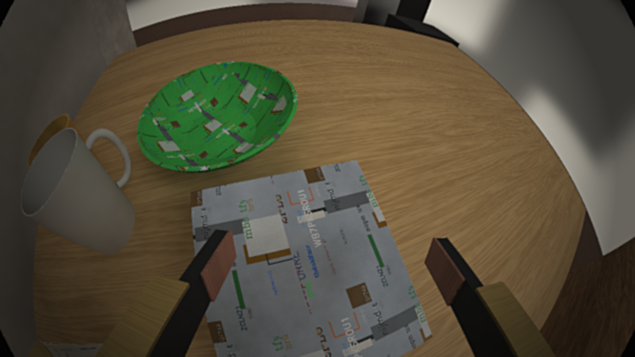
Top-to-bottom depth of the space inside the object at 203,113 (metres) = 0.054 metres
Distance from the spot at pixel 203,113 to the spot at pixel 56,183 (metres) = 0.245 metres
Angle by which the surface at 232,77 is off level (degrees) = 48°
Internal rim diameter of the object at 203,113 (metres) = 0.207 metres
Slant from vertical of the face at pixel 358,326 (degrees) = 90°
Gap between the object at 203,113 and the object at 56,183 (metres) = 0.017 metres
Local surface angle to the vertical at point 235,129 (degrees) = 90°
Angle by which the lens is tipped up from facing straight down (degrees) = 34°
